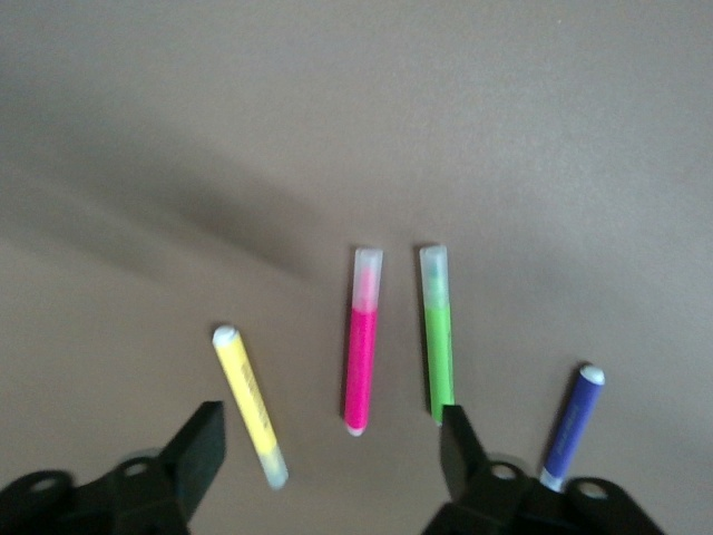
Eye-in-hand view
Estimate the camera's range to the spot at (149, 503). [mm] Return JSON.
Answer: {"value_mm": 90}
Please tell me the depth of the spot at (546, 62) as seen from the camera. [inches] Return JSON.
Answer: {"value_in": 8.3}
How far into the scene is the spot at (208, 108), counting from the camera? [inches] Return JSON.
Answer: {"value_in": 8.3}
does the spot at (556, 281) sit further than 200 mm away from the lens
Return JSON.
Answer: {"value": true}
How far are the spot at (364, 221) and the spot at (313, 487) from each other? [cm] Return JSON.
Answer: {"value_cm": 21.5}
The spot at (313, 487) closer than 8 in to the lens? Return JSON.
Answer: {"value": false}
